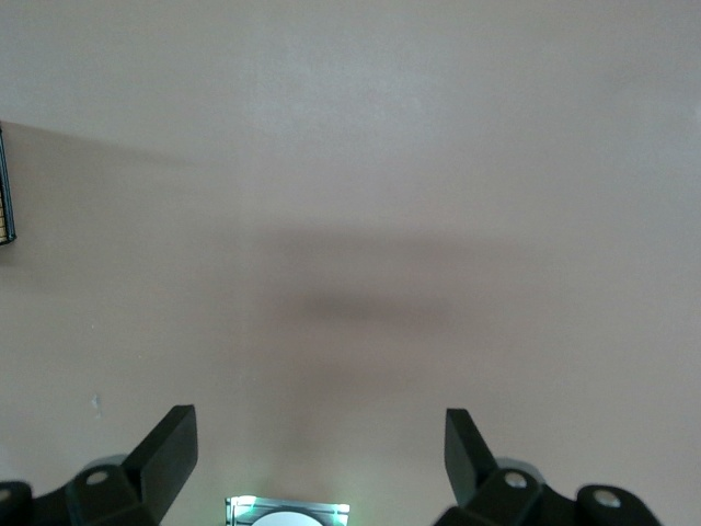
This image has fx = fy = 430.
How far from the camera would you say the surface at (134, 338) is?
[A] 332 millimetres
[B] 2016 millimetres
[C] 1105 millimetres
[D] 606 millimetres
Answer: D
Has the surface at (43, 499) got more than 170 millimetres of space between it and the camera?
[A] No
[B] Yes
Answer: A
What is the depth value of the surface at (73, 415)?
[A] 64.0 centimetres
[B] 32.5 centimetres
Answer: A
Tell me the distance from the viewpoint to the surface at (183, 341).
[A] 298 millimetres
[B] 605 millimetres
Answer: B
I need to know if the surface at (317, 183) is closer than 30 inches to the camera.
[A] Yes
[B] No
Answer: A
